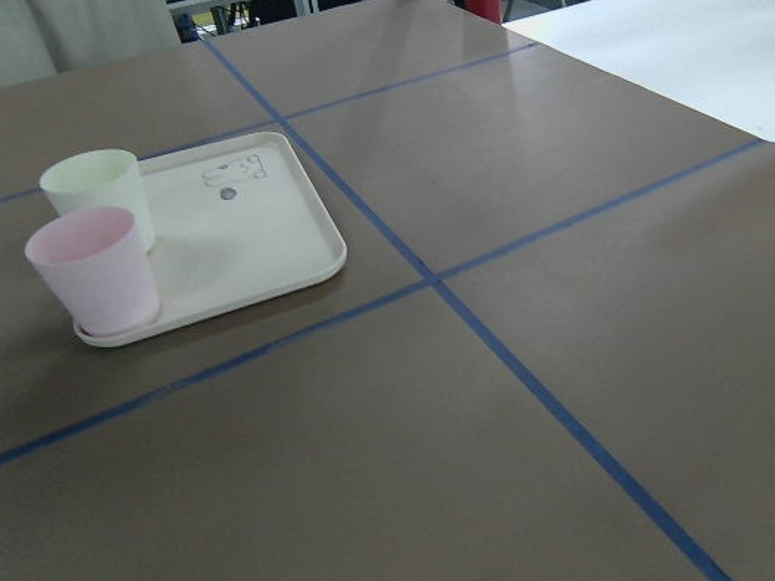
nearer to lens (the tray located at (243, 224) / the cup located at (90, 256)):
The cup
est. length of the cup located at (90, 256):
10 cm
